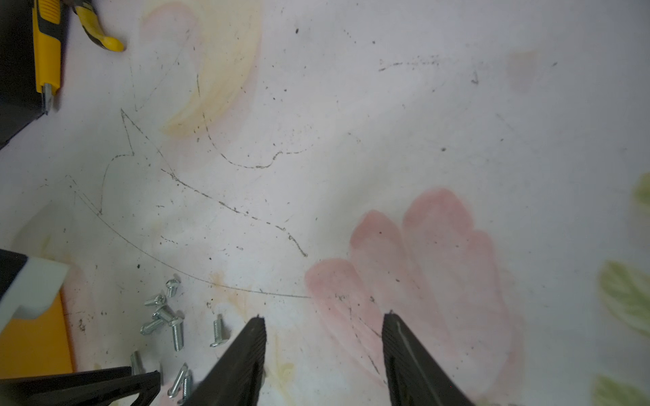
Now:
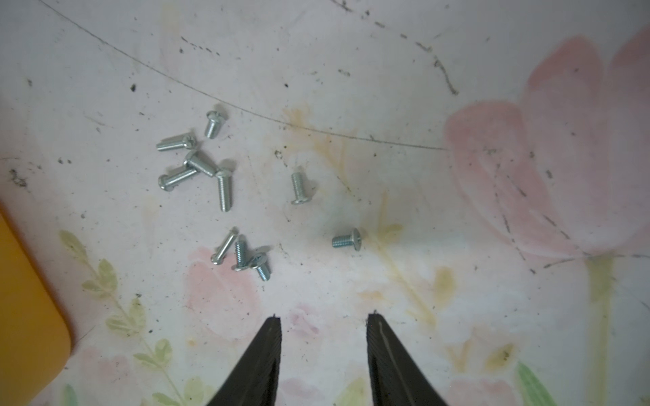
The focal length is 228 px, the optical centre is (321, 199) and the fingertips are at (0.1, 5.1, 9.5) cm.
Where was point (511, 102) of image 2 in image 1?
[343, 259]
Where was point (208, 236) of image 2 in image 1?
[171, 370]
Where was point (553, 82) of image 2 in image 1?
[367, 242]
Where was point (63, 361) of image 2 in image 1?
out of view
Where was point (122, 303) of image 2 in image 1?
out of view
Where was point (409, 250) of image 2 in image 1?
[302, 388]
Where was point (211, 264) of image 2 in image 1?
[169, 397]
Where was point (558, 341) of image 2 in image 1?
out of view
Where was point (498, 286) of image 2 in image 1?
out of view
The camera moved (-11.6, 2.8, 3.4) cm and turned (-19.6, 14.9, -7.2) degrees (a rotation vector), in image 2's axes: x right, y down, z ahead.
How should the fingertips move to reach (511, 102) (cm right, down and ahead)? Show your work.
Match in image 1: (343, 259)
Lens distortion: small
Without the rotation = (343, 259) rotated by (19.6, -14.9, 7.2) degrees = (280, 178)
Parallax in x = 280 - 511 = -231 px
Pixels from centre = 280 - 321 = -41 px
Depth = (focal length * move right - pixels from centre * move ahead) / parallax = (228 * (-11.6) - (-41) * 3.4) / (-231) = (-2644.8 - (-139.4)) / (-231) = -2505.4 / (-231) = 10.8 cm
Right of the camera ≈ 9.0 cm
Down from the camera ≈ -4.3 cm
From the fingertips = (right, down, depth) - fingertips = (9.0, -4.3, 10.8) - (0.1, 5.1, 9.5) = (8.9, -9.4, 1.3) cm
Between the fingers? no
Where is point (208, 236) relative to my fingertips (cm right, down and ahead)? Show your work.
Match in image 1: (171, 370)
Lens distortion: small
Without the rotation = (171, 370) rotated by (19.6, -14.9, 7.2) degrees = (88, 271)
Parallax in x = 88 - 208 = -120 px
Pixels from centre = 88 - 321 = -233 px
Depth = (focal length * move right - pixels from centre * move ahead) / parallax = (228 * (-11.6) - (-233) * 3.4) / (-120) = (-2644.8 - (-792.2)) / (-120) = -1852.6 / (-120) = 15.4 cm
Right of the camera ≈ -7.6 cm
Down from the camera ≈ 2.3 cm
From the fingertips = (right, down, depth) - fingertips = (-7.6, 2.3, 15.4) - (0.1, 5.1, 9.5) = (-7.7, -2.8, 5.9) cm
Between the fingers? no
